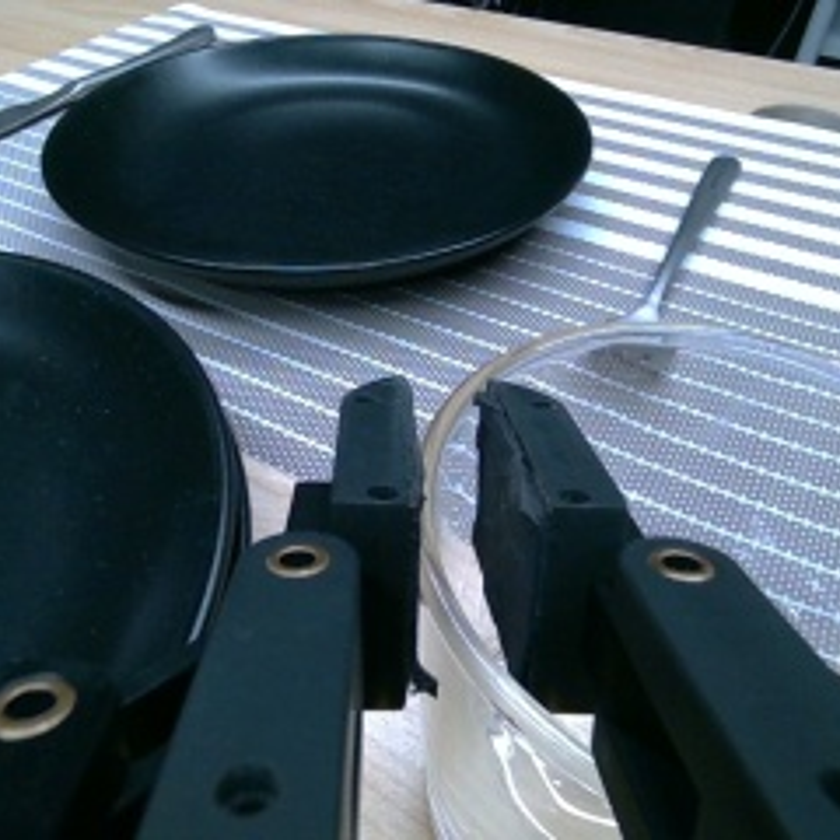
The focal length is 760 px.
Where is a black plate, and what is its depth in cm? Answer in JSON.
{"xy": [316, 162], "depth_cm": 31.6}
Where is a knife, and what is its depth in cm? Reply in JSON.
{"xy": [22, 113], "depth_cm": 37.0}
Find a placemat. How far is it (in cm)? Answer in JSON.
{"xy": [799, 274], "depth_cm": 26.9}
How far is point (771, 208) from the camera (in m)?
0.302
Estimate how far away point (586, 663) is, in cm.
8.0
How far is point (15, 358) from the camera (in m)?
0.205
